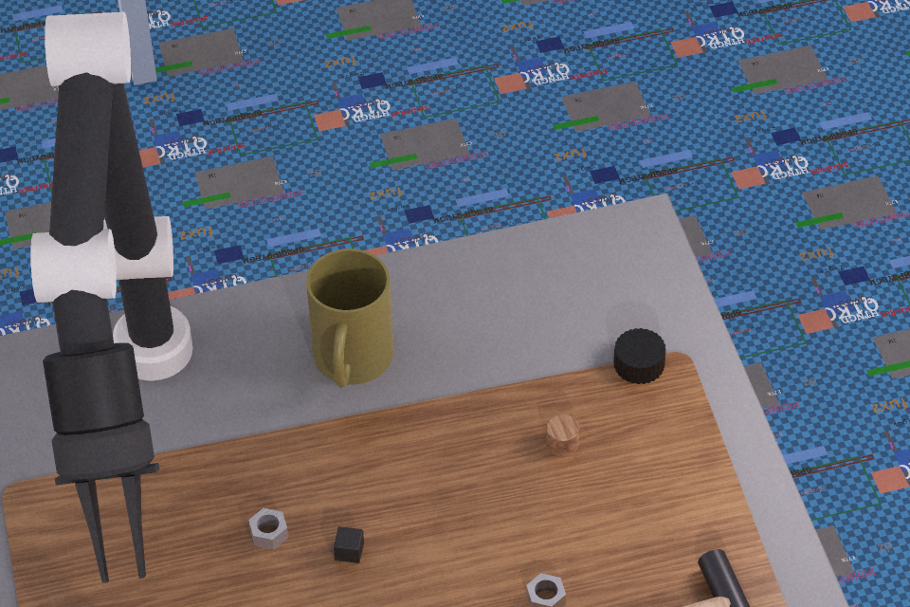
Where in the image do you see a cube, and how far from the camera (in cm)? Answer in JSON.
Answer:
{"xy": [349, 544], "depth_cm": 229.6}

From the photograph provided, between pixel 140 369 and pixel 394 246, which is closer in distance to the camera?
pixel 140 369

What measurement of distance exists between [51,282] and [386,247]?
175.2 cm

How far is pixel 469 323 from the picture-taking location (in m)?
2.49

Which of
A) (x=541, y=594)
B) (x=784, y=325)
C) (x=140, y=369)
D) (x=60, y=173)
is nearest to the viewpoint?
(x=60, y=173)

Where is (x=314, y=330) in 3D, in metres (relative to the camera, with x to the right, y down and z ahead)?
(-0.135, 0.026, 2.414)

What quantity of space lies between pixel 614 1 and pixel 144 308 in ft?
6.12

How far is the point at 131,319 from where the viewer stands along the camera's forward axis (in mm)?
2408

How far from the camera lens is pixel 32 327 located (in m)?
3.68

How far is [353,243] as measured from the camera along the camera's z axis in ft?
12.38

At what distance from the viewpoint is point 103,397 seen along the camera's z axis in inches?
79.92

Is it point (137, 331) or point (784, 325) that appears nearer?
point (137, 331)

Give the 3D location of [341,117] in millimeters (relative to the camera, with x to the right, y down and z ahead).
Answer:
(-178, -292, 3939)

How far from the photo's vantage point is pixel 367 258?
2.41 metres

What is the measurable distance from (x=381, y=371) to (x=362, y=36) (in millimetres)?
1680

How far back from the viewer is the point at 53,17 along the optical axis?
2026 millimetres

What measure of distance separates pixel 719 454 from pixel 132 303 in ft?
1.89

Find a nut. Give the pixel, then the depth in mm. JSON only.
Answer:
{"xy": [268, 520], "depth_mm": 2333}

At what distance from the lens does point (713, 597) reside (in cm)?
227.2
